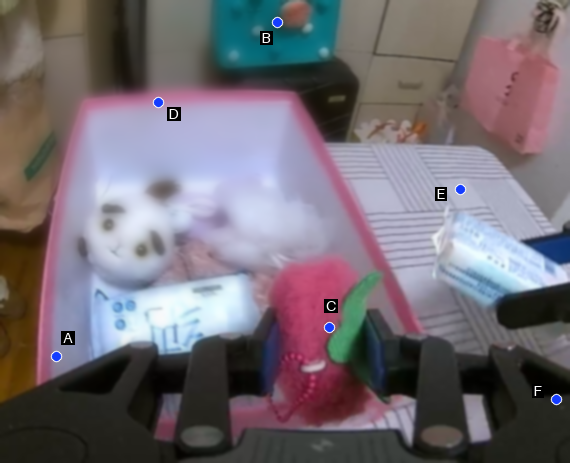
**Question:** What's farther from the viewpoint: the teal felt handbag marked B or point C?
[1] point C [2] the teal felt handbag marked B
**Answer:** [2]

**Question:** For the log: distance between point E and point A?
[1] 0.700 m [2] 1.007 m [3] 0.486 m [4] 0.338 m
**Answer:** [3]

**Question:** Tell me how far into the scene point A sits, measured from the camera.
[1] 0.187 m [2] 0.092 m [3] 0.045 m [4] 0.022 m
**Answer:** [1]

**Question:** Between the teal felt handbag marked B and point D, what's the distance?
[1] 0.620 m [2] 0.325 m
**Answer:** [1]

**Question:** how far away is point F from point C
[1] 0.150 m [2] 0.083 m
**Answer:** [2]

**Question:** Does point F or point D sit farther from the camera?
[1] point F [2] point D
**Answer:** [2]

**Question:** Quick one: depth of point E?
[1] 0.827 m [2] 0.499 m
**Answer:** [2]

